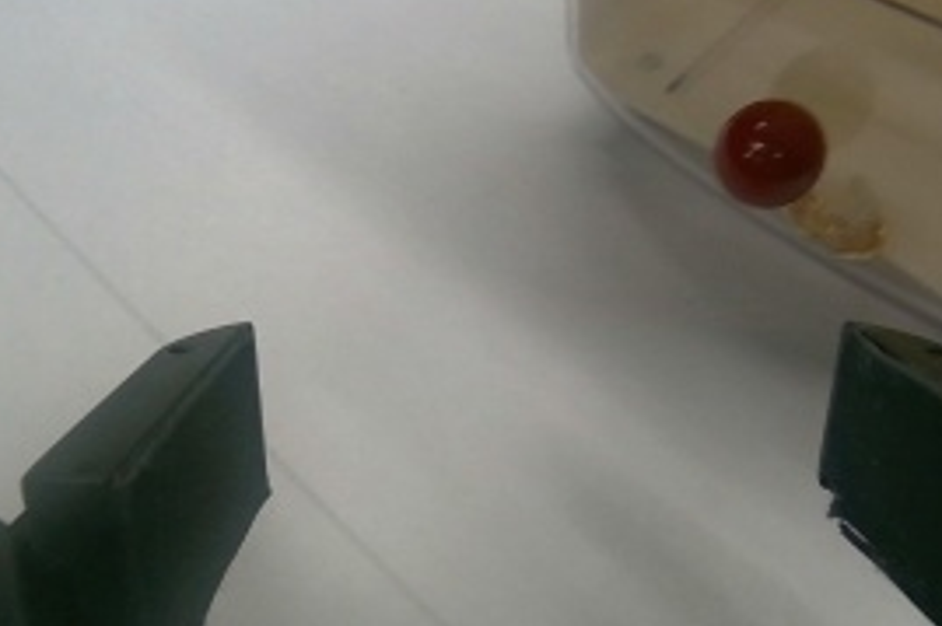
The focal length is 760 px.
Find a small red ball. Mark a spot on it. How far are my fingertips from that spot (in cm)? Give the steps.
Where the fingertips would meet: at (535, 368), depth ≈ 11.2 cm
Small red ball: at (772, 141), depth ≈ 12.0 cm
Ahead = object depth - fingertip depth = 12.0 - 11.2 = 0.8 cm
Right of the fingertips ≈ 3.8 cm
Down from the fingertips ≈ -3.5 cm
Straight-line distance = √(ahead² + right² + down²) = √(0.8² + 3.8² + (-3.5)²) = 5.2 cm
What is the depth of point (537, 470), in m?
0.16
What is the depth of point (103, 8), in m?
0.24
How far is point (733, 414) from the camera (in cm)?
15.9
